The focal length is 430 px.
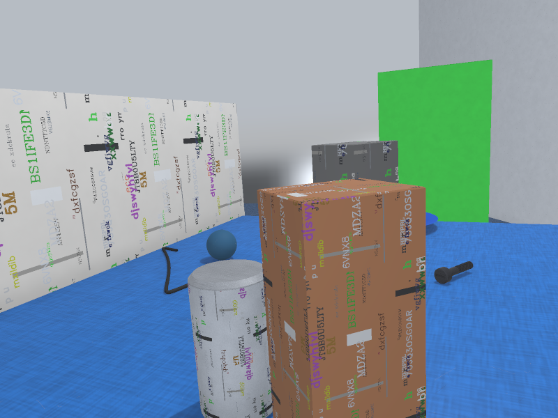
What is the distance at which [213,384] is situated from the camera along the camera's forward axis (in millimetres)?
334

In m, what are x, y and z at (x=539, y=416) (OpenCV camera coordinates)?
(0.202, 0.161, 0.334)

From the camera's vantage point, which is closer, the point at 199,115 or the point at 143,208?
the point at 143,208

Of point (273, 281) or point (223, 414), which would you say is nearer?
point (273, 281)

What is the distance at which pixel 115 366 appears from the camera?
44.7cm

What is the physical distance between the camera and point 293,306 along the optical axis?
245mm

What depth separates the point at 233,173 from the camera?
1.186 metres

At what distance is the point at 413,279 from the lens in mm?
251

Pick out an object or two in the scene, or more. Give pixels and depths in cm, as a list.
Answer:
- ball (221, 244): 77.8 cm
- can (231, 339): 32.4 cm
- bolt (446, 274): 61.0 cm

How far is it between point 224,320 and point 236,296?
0.068 ft

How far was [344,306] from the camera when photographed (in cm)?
23.5

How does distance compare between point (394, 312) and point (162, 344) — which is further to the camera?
point (162, 344)

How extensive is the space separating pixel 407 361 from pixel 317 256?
0.095 metres

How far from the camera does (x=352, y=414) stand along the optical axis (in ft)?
0.814

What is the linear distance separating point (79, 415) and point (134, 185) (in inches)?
21.24

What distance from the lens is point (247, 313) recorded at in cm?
32.4

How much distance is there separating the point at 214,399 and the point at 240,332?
2.41 inches

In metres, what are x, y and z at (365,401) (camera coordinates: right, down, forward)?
(0.050, 0.112, 0.250)
